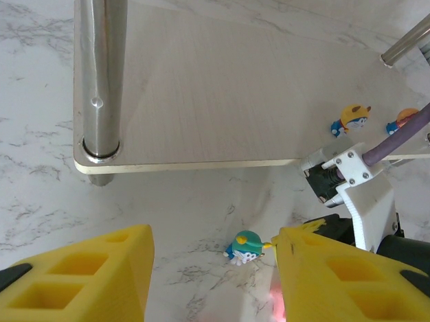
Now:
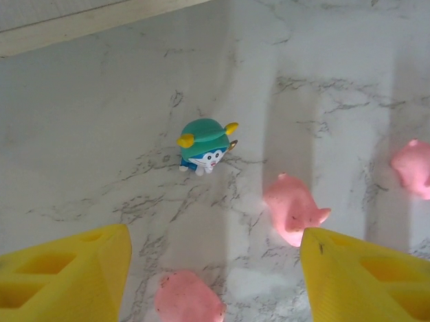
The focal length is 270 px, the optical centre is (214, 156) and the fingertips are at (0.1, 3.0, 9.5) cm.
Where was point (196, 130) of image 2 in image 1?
[248, 236]
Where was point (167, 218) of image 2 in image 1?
[208, 286]
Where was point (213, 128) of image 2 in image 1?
[258, 240]
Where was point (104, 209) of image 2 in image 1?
[173, 267]
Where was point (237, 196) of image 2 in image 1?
[254, 285]
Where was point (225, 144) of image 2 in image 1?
[259, 252]
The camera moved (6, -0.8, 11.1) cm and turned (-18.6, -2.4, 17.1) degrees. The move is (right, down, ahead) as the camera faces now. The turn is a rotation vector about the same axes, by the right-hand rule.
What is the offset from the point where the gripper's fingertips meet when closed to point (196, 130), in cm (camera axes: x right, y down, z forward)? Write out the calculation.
Match in image 1: (248, 236)
Lens distortion: small
With the camera's turn undone = (248, 236) rotated by (18.6, 2.4, -17.1) degrees = (267, 133)
Shift in x = 267 - 196 = 71 px
Pixels from centre = 267 - 214 = 53 px
Depth = (focal length · move right - pixels from centre · move ahead) / shift = (270 · 6 - 53 · 11.1) / 71 = (1620 - 588.3) / 71 = 1031.7 / 71 = 14.5 cm
Right of the camera = (x - centre x) · depth / focal length = (196 - 214) · 14.5 / 270 = -1.0 cm
Down from the camera = (y - centre y) · depth / focal length = (130 - 156) · 14.5 / 270 = -1.4 cm
Offset = (right, down, depth) - fingertips = (-1.0, -1.4, 14.5) - (0.1, 3.0, 9.5) = (-1.1, -4.4, 5.0) cm
Between the fingers? no
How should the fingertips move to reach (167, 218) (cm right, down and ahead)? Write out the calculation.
Match in image 1: (208, 286)
Lens distortion: small
With the camera's turn undone = (208, 286) rotated by (18.6, 2.4, -17.1) degrees = (242, 186)
Shift in x = 242 - 167 = 75 px
Pixels from centre = 242 - 214 = 28 px
Depth = (focal length · move right - pixels from centre · move ahead) / shift = (270 · 6 - 28 · 11.1) / 75 = (1620 - 310.8) / 75 = 1309.2 / 75 = 17.5 cm
Right of the camera = (x - centre x) · depth / focal length = (167 - 214) · 17.5 / 270 = -3.0 cm
Down from the camera = (y - centre y) · depth / focal length = (218 - 156) · 17.5 / 270 = 4.0 cm
Offset = (right, down, depth) - fingertips = (-3.0, 4.0, 17.5) - (0.1, 3.0, 9.5) = (-3.1, 1.0, 8.0) cm
Between the fingers? no
